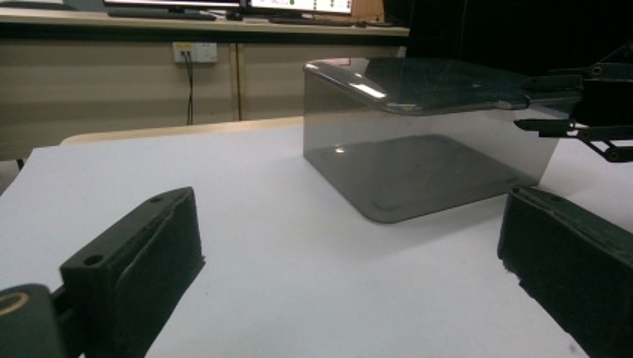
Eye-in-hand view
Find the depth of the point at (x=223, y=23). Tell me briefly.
It's roughly 141.9 centimeters from the lens.
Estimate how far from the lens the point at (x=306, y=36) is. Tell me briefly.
113.9 centimeters from the camera.
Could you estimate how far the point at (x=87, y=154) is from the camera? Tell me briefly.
I'd estimate 35.3 centimeters.
